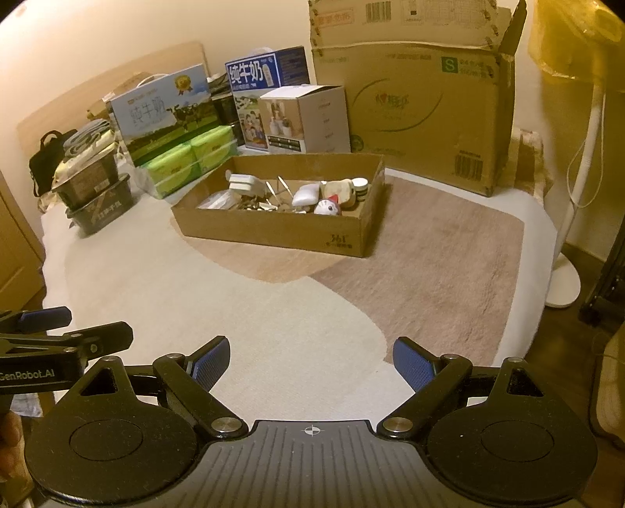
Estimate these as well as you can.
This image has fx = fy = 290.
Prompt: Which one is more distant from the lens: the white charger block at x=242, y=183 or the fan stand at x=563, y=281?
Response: Probably the fan stand.

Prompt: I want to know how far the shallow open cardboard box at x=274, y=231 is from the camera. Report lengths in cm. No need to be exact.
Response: Its depth is about 42 cm.

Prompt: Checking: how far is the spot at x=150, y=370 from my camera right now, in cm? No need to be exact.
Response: I'd estimate 8 cm.

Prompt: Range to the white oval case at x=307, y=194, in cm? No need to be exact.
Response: Roughly 44 cm from the viewpoint.

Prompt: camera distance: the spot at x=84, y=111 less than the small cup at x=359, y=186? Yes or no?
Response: No.

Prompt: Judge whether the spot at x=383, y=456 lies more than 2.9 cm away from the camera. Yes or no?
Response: Yes.

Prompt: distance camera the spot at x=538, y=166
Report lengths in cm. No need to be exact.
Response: Somewhere near 53 cm.

